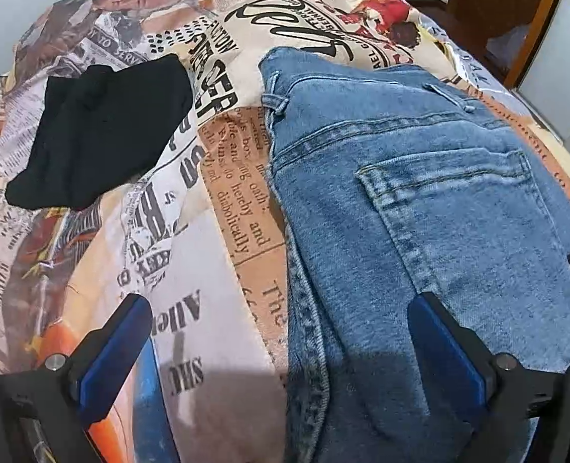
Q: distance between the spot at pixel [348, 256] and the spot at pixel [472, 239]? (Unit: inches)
approx. 2.3 in
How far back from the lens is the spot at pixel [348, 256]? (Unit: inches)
approx. 4.9 in
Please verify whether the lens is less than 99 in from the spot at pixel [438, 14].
yep
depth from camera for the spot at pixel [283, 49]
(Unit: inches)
approx. 8.0 in
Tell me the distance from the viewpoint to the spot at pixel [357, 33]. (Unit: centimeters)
approx. 33.8 cm
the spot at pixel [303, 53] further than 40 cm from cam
nope
